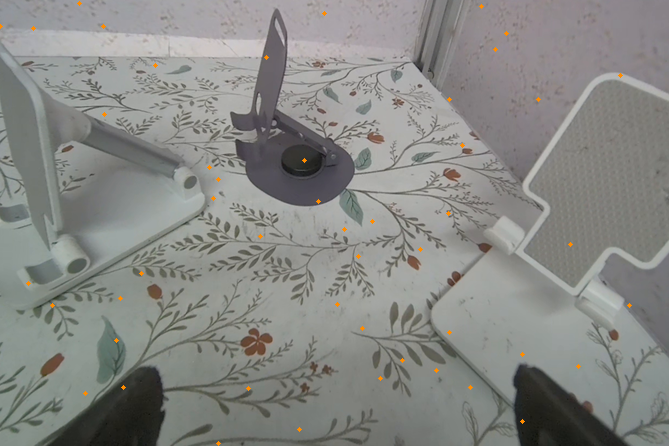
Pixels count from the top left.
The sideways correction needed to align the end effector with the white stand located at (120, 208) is 0.133 meters left.
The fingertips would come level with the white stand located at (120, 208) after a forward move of 0.134 meters.
